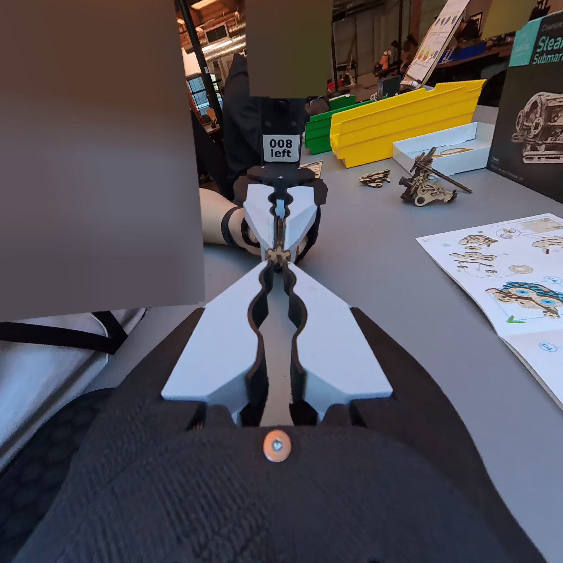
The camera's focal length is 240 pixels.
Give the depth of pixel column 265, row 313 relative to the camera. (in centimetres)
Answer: It's 10.8 centimetres away.
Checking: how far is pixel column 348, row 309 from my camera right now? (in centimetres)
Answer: 9.4 centimetres from the camera.
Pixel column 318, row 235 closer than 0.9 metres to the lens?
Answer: Yes
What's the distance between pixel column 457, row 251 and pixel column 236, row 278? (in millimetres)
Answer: Close to 263 millimetres.
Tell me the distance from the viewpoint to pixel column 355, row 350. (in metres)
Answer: Estimated at 0.077 metres.
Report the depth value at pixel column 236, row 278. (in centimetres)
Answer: Maybe 32.6 centimetres.
